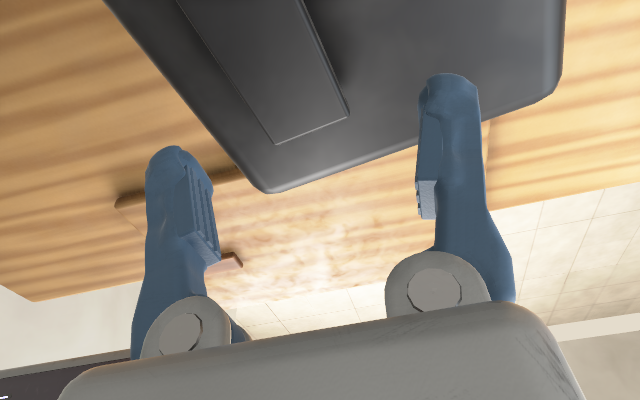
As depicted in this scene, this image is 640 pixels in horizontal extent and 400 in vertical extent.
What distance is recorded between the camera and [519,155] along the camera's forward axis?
1.656ft

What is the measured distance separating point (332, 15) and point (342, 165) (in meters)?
0.100

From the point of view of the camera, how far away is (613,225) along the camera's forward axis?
2.125 meters

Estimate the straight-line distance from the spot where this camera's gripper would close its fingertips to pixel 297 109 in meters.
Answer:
0.083

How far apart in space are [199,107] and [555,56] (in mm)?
206

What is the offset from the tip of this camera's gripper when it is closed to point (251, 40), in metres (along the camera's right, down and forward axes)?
(-0.028, -0.054, 0.049)

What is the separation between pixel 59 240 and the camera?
0.594 metres

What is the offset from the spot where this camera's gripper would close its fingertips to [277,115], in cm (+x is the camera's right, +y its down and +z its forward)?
(-1.9, -2.6, 8.0)

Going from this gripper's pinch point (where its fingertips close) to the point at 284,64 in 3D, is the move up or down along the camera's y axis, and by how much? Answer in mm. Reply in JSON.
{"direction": "up", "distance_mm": 46}

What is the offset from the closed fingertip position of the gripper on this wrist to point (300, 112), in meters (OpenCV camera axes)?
(-0.006, -0.027, 0.079)

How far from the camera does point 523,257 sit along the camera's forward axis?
2.330m

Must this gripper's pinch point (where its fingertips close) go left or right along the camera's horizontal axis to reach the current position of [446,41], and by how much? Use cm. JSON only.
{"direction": "right", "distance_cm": 7.2}

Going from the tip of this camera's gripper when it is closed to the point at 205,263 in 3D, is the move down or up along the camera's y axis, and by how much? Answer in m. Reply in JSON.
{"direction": "down", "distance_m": 0.039}

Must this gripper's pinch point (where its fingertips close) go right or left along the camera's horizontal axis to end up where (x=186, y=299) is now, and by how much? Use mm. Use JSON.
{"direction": "left", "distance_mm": 24}

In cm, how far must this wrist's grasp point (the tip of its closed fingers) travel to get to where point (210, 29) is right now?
8.6

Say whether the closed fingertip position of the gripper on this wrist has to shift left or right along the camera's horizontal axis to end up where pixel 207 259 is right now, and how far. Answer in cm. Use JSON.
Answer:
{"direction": "left", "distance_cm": 2.7}

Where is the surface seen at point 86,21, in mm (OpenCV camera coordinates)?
(-228, -174, 354)

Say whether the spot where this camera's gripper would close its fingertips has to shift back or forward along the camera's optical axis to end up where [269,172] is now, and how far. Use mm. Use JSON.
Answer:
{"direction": "forward", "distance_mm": 133}

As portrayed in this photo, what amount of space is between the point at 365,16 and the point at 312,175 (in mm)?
111

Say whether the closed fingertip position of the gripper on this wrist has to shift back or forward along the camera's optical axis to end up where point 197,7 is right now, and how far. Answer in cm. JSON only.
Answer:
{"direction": "forward", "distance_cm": 3.8}
